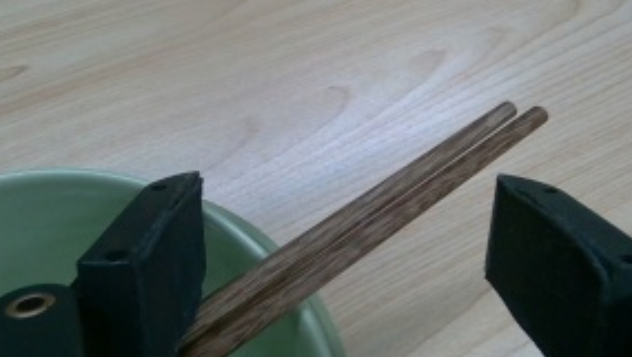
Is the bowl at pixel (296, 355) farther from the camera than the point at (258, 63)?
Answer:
Nope.
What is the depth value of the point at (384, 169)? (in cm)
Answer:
19.2
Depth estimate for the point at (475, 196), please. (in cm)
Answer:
19.3
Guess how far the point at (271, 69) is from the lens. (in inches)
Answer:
8.0
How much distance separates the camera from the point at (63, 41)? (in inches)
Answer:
7.6
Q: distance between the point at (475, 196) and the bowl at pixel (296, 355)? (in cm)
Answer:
11.6
